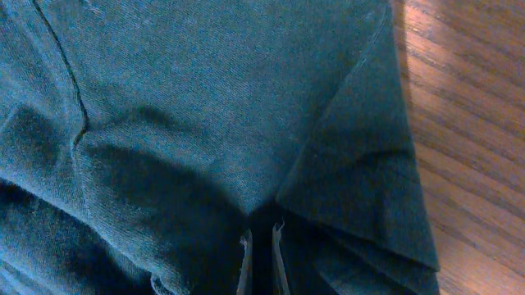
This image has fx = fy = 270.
For the TCP to aim directly at the garment at (203,115), the required in-plane correction is 2.0 cm left and 4.2 cm up.
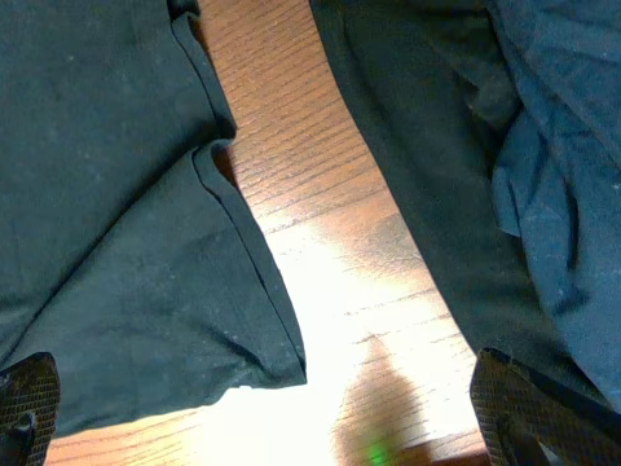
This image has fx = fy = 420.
For the TCP to aim directly at the dark cloth at (585,180), the required in-plane correction is 14.4 cm right and 1.5 cm up.
